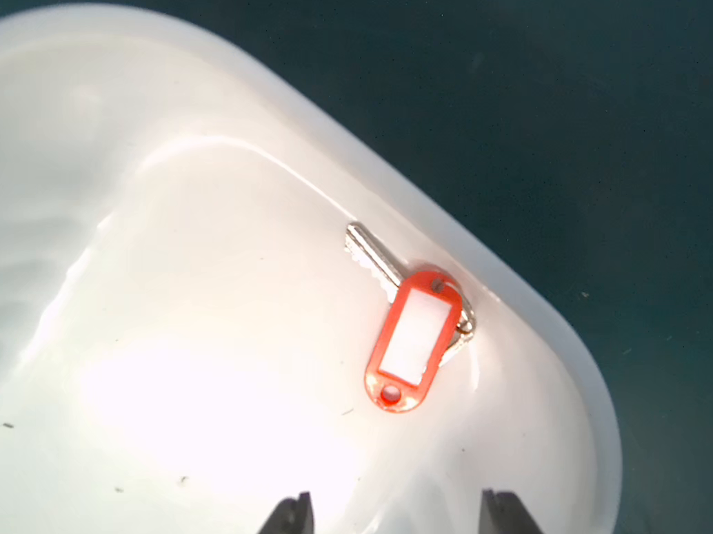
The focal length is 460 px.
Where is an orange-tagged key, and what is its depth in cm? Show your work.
Pixel: (418, 330)
Edge pixels: (385, 410), (442, 272)
Size in the image = √((442 − 385)² + (410 − 272)²) = 149 px
Real size ≈ 4.9 cm
Depth = focal length × real size ÷ size in the image = 460 × 4.9 ÷ 149 = 15.1 cm
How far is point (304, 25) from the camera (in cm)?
14.4
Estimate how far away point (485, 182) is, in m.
0.15
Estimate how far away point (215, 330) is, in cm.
15.4
